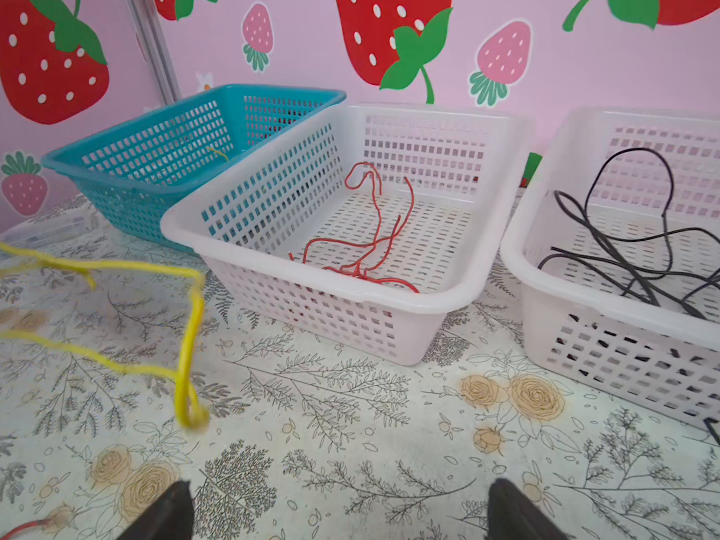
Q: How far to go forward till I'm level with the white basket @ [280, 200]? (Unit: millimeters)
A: 361 millimeters
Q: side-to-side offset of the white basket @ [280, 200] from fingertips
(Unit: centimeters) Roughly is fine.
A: Left by 6 centimeters
